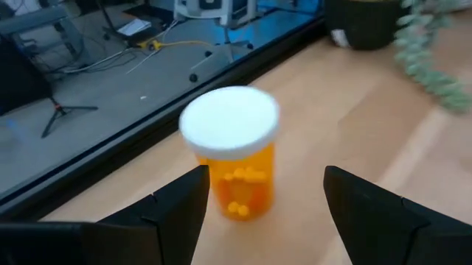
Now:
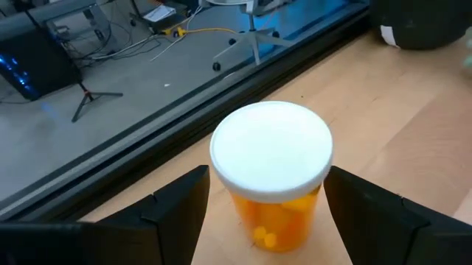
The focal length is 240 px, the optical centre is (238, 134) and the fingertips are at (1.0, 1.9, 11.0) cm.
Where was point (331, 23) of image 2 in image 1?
[292, 29]
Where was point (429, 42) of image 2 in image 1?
[371, 41]
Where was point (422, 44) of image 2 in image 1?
[365, 43]
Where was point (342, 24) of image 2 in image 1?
[302, 30]
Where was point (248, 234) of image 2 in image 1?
[218, 207]
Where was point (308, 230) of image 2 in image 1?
[272, 198]
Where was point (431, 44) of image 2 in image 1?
[372, 44]
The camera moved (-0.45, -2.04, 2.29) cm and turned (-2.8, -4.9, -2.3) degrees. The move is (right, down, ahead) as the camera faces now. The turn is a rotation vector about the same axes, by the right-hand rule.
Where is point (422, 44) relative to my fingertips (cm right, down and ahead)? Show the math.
Match in image 1: (365, 43)
Lens distortion: small
Without the rotation = (365, 43) rotated by (2.8, 4.9, 2.3) degrees = (400, 30)
Parallax in x = 400 - 422 = -22 px
Pixels from centre = 400 - 238 = 162 px
Depth = (focal length * move right - pixels from centre * move ahead) / parallax = (240 * (-0.45) - 162 * 2.29) / (-22) = (-108 - 370.98) / (-22) = -478.98 / (-22) = 21.8 cm
Right of the camera: about 17.0 cm
Down from the camera: about -8.3 cm
From the fingertips = (right, down, depth) - fingertips = (17.0, -8.3, 21.8) - (1.0, 1.9, 11.0) = (16.0, -10.2, 10.8) cm
Would the fingertips close on that exact spot? no
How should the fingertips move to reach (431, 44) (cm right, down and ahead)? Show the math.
Match in image 1: (372, 44)
Lens distortion: small
Without the rotation = (372, 44) rotated by (2.8, 4.9, 2.3) degrees = (408, 31)
Parallax in x = 408 - 431 = -23 px
Pixels from centre = 408 - 238 = 170 px
Depth = (focal length * move right - pixels from centre * move ahead) / parallax = (240 * (-0.45) - 170 * 2.29) / (-23) = (-108 - 389.3) / (-23) = -497.3 / (-23) = 21.6 cm
Right of the camera: about 17.7 cm
Down from the camera: about -8.3 cm
From the fingertips = (right, down, depth) - fingertips = (17.7, -8.3, 21.6) - (1.0, 1.9, 11.0) = (16.7, -10.2, 10.6) cm
Would the fingertips close on that exact spot? no
